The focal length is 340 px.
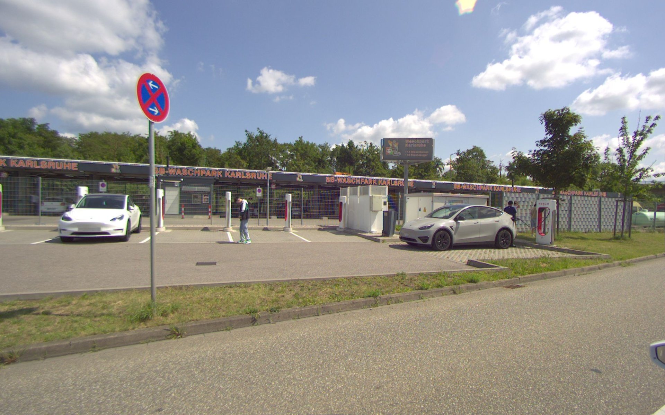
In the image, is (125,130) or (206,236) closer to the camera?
(206,236)

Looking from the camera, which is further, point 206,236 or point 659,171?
point 659,171

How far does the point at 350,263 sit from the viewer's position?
28.7ft

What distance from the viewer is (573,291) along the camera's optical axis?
656cm

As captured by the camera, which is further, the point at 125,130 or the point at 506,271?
the point at 125,130

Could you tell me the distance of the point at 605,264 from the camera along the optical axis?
9.95 m

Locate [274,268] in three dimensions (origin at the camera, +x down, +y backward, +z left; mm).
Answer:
(1296, -7871, 1405)

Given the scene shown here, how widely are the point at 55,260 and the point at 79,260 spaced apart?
47 cm

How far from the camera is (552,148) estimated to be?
14.7m

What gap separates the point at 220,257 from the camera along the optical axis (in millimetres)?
9491

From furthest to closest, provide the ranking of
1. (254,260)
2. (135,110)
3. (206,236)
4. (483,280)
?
(206,236) → (254,260) → (483,280) → (135,110)

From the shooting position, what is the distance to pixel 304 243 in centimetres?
1232

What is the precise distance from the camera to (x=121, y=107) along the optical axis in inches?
160

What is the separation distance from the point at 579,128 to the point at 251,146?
5584cm

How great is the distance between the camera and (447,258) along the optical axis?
31.5 ft

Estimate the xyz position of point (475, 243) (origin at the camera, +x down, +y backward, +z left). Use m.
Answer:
(1.27, -13.41, -5.50)

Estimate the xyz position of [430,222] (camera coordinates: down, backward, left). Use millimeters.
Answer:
(414, -11833, -3321)

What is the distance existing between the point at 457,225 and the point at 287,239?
6.33 meters

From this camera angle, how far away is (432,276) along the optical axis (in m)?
7.00

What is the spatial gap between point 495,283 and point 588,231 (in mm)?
15362

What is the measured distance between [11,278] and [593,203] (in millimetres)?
26033

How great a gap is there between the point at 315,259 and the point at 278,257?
1150mm

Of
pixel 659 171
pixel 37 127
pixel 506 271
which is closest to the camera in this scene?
pixel 506 271
